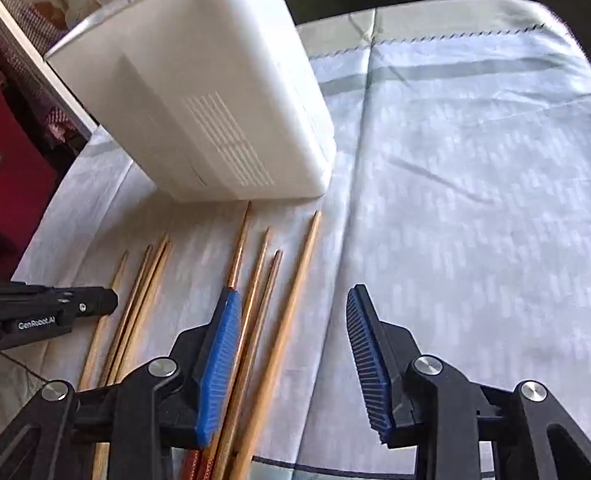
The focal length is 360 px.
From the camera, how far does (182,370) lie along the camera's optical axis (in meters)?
0.082

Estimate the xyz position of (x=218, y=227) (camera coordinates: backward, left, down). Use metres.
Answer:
(-0.250, 0.054, -0.008)

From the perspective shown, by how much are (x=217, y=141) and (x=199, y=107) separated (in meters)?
0.027

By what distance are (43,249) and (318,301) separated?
325mm

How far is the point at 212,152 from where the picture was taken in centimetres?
21.1

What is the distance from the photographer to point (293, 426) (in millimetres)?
160

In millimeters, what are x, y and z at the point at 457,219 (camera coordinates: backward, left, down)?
(-187, -90, -10)

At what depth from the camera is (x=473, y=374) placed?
143 millimetres

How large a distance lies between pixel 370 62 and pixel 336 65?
1.35 inches

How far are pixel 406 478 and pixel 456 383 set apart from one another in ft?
0.302

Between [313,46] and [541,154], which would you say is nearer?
[541,154]

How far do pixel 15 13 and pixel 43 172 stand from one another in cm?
61.1

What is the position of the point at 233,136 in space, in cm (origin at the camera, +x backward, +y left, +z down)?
(-19.3, 3.5, -5.7)

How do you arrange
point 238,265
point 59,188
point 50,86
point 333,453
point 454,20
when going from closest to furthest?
point 333,453, point 238,265, point 454,20, point 59,188, point 50,86

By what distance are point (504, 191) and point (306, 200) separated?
0.125 metres

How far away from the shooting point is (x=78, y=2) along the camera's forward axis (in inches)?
34.60

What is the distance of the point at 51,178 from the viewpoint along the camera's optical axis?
43.67 inches

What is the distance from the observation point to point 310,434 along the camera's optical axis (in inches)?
6.11

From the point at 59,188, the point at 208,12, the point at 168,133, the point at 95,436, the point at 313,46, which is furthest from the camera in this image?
the point at 59,188

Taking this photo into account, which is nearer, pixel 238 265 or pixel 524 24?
pixel 238 265

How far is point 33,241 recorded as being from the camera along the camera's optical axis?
35.5 cm

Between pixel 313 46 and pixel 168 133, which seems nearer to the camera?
pixel 168 133

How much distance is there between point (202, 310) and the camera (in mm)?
218
